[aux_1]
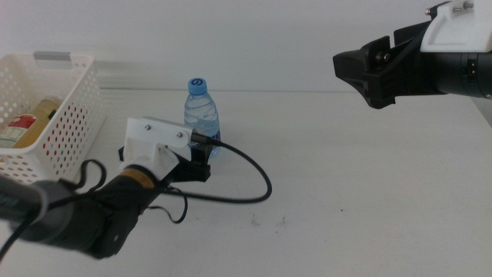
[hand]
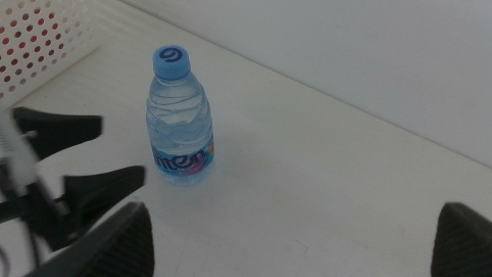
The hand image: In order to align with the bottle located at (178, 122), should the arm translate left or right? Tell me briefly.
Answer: For the bottle located at (178, 122), it's left.
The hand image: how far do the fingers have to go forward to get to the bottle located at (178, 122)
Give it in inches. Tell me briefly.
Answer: Approx. 12.1 inches.
